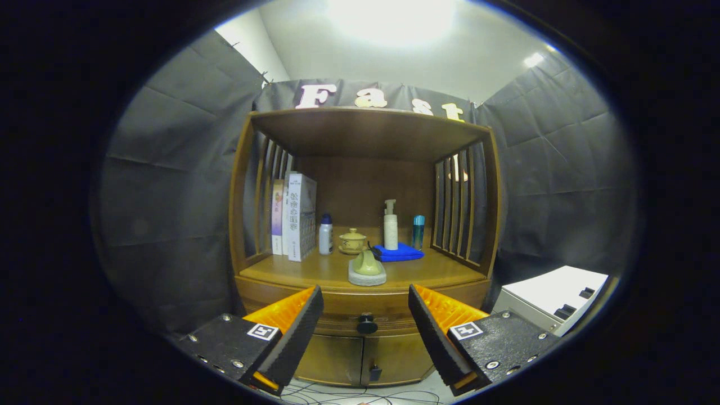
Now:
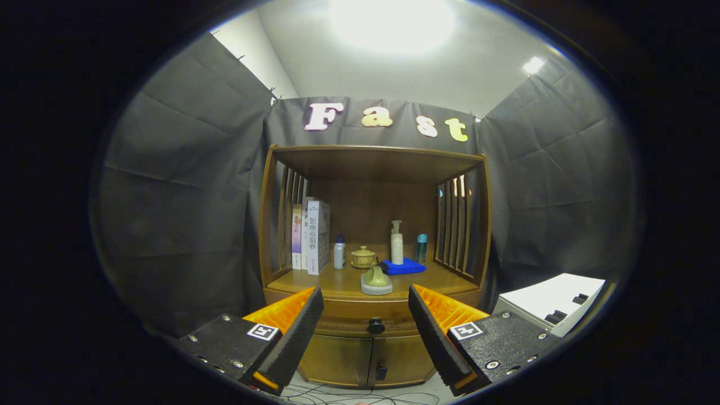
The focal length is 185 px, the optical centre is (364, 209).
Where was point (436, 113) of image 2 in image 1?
[433, 98]
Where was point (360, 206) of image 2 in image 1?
[350, 185]
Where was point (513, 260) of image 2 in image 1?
[513, 250]
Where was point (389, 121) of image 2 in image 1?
[384, 103]
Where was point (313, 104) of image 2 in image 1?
[304, 86]
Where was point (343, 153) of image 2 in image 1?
[331, 118]
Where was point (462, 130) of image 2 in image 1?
[459, 115]
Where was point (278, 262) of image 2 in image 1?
[254, 245]
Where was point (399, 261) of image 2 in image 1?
[393, 246]
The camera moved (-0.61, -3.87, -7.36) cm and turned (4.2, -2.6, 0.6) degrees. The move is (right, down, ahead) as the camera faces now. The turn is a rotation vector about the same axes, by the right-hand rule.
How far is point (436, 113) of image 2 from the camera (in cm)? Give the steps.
Same point in image 1: (433, 98)
Lens distortion: too large to triangulate
Estimated depth ≈ 133.6 cm
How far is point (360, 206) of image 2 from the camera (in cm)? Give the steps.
Same point in image 1: (350, 185)
Lens distortion: small
Without the rotation = (350, 185) rotated by (-4.2, 2.6, -0.6) degrees = (358, 199)
Parallax in y = 199 - 206 = -7 px, too small to triangulate
Estimated depth ≈ 74.7 cm
